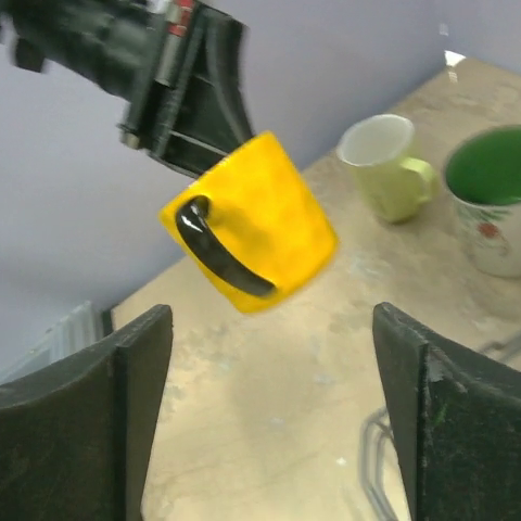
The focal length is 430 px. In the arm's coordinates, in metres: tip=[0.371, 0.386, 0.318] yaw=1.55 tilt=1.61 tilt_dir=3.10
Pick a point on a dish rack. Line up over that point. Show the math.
Dish rack: at (378, 433)
Going straight down, the gripper lands at: (434, 500)
Offset right in the picture ≈ -0.037 m
Offset up in the picture ≈ 0.061 m
Picture right, in the arm's axes = (cos(yaw), sin(yaw)) = (cos(1.55), sin(1.55)) = (0.021, 1.000)
Picture up, in the arm's axes = (-sin(yaw), cos(yaw)) = (-1.000, 0.021)
Move = offset right · picture right + offset up · picture up = -0.037 · (0.021, 1.000) + 0.061 · (-1.000, 0.021) = (-0.062, -0.036) m
New position = tip + move = (0.371, 0.386) + (-0.062, -0.036) = (0.309, 0.350) m
Distance to move = √((-0.062)² + (-0.036)²) = 0.072 m
Lined up before moving (within 0.02 m)? 0.072 ≥ 0.02, so no
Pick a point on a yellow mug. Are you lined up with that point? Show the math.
Yellow mug: at (250, 221)
Going straight down, the gripper lands at: (434, 500)
Offset right in the picture ≈ -0.027 m
Offset up in the picture ≈ 0.084 m
Picture right, in the arm's axes = (cos(yaw), sin(yaw)) = (cos(1.55), sin(1.55)) = (0.021, 1.000)
Picture up, in the arm's axes = (-sin(yaw), cos(yaw)) = (-1.000, 0.021)
Move = offset right · picture right + offset up · picture up = -0.027 · (0.021, 1.000) + 0.084 · (-1.000, 0.021) = (-0.085, -0.025) m
New position = tip + move = (0.371, 0.386) + (-0.085, -0.025) = (0.286, 0.361) m
Distance to move = √((-0.085)² + (-0.025)²) = 0.089 m
Lined up (within 0.02 m)? 0.089 ≥ 0.02, so no
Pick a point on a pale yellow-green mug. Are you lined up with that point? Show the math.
Pale yellow-green mug: at (396, 181)
Going straight down, the gripper lands at: (434, 500)
Offset right in the picture ≈ 0.047 m (measured parallel to the ground, though from here the point appears left of the landing spot)
Offset up in the picture ≈ 0.293 m
Picture right, in the arm's axes = (cos(yaw), sin(yaw)) = (cos(1.55), sin(1.55)) = (0.021, 1.000)
Picture up, in the arm's axes = (-sin(yaw), cos(yaw)) = (-1.000, 0.021)
Move = offset right · picture right + offset up · picture up = 0.047 · (0.021, 1.000) + 0.293 · (-1.000, 0.021) = (-0.292, 0.053) m
New position = tip + move = (0.371, 0.386) + (-0.292, 0.053) = (0.079, 0.439) m
Distance to move = √((-0.292)² + 0.053²) = 0.297 m
Lined up (within 0.02 m)? 0.297 ≥ 0.02, so no
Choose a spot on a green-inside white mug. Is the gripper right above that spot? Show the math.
Green-inside white mug: at (505, 178)
Going straight down, the gripper lands at: (434, 500)
Offset right in the picture ≈ 0.151 m
Offset up in the picture ≈ 0.274 m
Picture right, in the arm's axes = (cos(yaw), sin(yaw)) = (cos(1.55), sin(1.55)) = (0.021, 1.000)
Picture up, in the arm's axes = (-sin(yaw), cos(yaw)) = (-1.000, 0.021)
Move = offset right · picture right + offset up · picture up = 0.151 · (0.021, 1.000) + 0.274 · (-1.000, 0.021) = (-0.271, 0.157) m
New position = tip + move = (0.371, 0.386) + (-0.271, 0.157) = (0.100, 0.543) m
Distance to move = √((-0.271)² + 0.157²) = 0.313 m
Lined up (within 0.02 m)? 0.313 ≥ 0.02, so no
